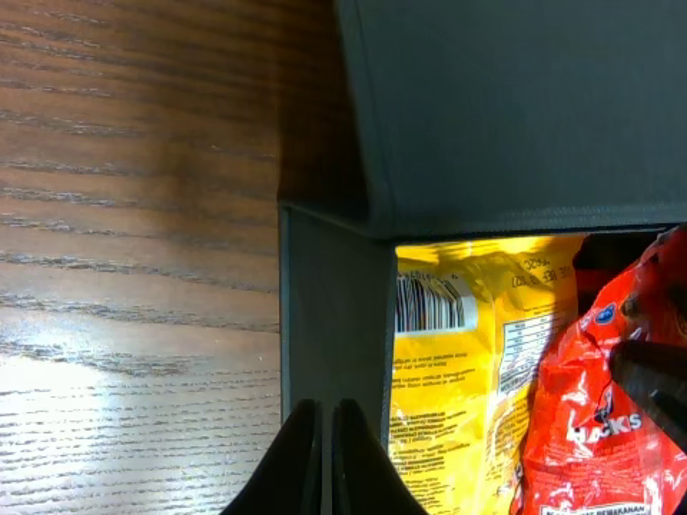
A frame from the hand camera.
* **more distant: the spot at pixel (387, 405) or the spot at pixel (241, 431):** The spot at pixel (241, 431)
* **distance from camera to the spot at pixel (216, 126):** 152mm
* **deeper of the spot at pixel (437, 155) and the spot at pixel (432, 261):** The spot at pixel (432, 261)
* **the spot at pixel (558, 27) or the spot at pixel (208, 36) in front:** The spot at pixel (558, 27)
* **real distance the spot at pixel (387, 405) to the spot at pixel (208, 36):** 123mm
